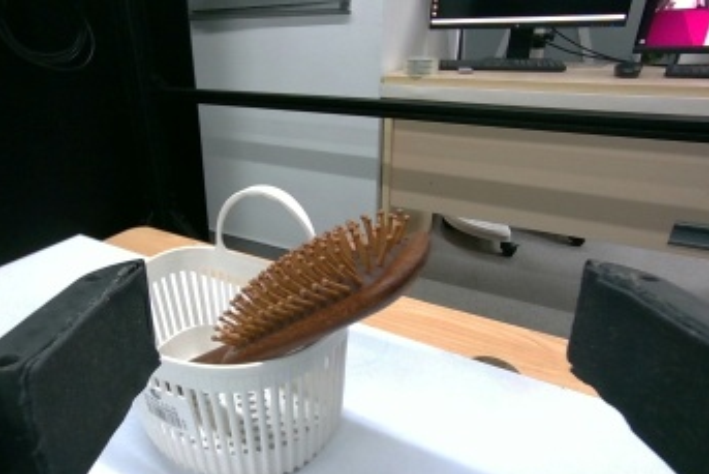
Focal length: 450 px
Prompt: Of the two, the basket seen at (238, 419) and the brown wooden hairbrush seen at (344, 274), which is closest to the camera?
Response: Between the basket seen at (238, 419) and the brown wooden hairbrush seen at (344, 274), the one closer to the camera is the brown wooden hairbrush.

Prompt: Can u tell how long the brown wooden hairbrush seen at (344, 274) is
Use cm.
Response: The object referred to as the brown wooden hairbrush seen at (344, 274) is roughly 12.4 cm long.

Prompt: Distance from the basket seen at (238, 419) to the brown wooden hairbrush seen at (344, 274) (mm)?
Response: Between the brown wooden hairbrush seen at (344, 274) and the basket seen at (238, 419), the distance is 107 mm.

